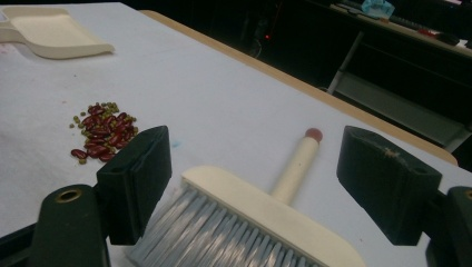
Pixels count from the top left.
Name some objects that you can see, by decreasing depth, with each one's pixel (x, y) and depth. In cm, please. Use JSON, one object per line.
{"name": "cream dustpan", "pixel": [49, 32], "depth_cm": 39.0}
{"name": "red kidney bean", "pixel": [98, 110], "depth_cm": 27.1}
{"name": "red kidney bean", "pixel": [101, 131], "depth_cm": 24.4}
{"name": "red kidney bean", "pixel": [116, 139], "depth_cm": 24.3}
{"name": "red kidney bean", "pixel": [95, 151], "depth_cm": 22.4}
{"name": "red kidney bean", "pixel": [105, 157], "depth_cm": 22.3}
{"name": "red kidney bean", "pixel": [79, 154], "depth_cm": 21.8}

